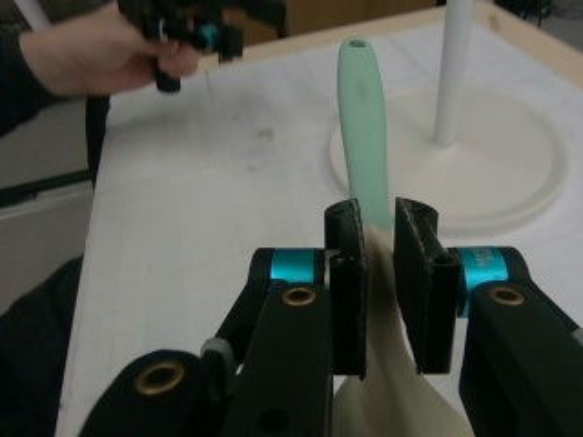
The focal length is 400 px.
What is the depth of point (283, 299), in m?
0.066
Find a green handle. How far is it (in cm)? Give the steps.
Location: (359, 86)
Edges: (343, 136), (385, 133)
Apparent span = sqrt((385 - 343)**2 + (136 - 133)**2) = 42 px
Actual span ~ 1.6 cm
Distance from the camera = focal length * actual span / apparent span = 400 * 1.6 / 42 = 15.2 cm
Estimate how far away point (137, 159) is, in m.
0.398
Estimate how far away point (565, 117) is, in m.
0.390
